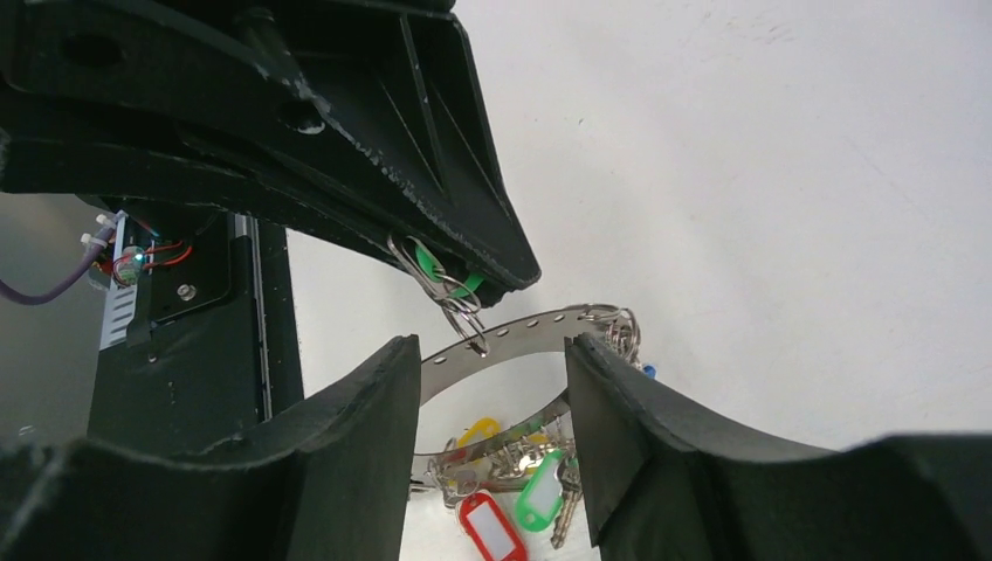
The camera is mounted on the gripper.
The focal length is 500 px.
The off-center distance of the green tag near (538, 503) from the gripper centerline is 28 mm right.
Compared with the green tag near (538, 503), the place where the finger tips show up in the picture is higher.
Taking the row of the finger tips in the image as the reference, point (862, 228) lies above it.
